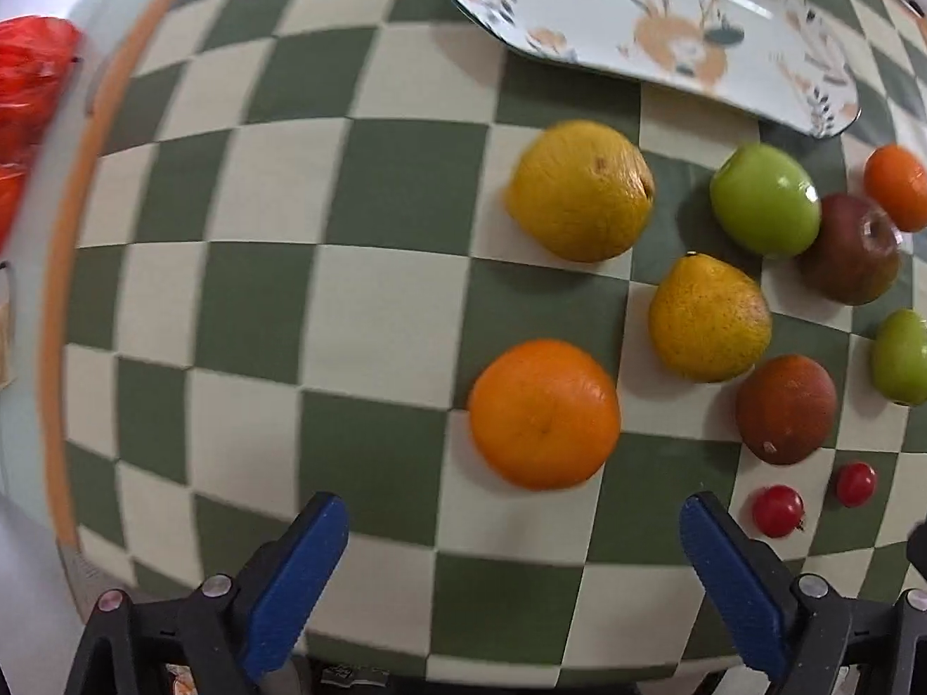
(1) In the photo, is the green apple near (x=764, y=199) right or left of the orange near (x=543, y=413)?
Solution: right
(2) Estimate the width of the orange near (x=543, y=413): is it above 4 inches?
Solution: nope
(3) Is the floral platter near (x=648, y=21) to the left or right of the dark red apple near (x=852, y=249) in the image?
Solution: left
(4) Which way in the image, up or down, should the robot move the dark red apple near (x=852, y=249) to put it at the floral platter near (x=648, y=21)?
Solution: up
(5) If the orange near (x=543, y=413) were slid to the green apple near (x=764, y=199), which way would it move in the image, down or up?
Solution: up
